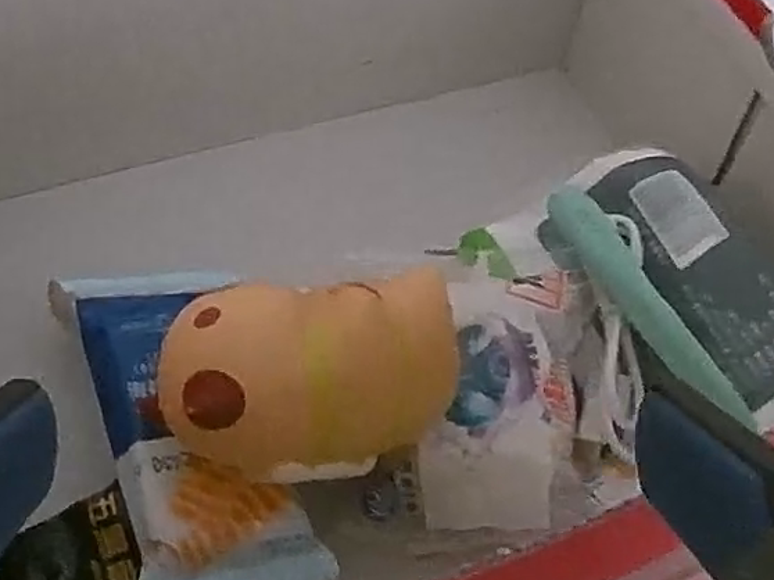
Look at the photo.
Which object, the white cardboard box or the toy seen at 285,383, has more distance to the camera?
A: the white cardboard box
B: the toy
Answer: A
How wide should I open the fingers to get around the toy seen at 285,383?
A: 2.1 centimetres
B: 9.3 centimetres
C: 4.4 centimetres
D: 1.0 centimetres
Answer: C
